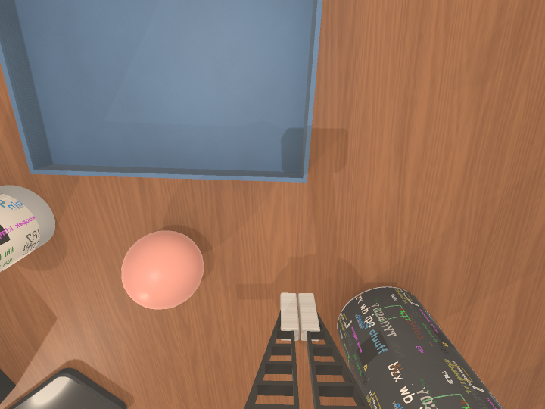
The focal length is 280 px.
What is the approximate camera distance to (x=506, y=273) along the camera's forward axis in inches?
9.05

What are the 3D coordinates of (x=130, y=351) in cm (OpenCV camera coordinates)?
(-12.6, 13.1, 24.6)

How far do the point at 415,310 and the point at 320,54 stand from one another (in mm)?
188

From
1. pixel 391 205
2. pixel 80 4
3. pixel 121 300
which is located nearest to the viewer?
pixel 80 4

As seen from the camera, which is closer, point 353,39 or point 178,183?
point 353,39

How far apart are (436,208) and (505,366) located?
0.638 feet

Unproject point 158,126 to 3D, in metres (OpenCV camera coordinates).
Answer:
(-0.073, -0.050, 0.178)

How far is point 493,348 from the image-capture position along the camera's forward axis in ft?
0.848

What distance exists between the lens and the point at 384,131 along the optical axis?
0.186 m

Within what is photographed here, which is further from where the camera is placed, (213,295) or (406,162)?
(213,295)

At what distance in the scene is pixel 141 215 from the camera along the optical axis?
20.2 cm

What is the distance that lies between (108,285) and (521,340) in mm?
369

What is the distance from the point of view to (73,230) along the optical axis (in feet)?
0.670

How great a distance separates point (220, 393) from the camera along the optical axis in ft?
0.880

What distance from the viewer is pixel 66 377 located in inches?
9.59

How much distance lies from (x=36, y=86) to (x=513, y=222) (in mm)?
343

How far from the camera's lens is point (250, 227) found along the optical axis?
208 mm
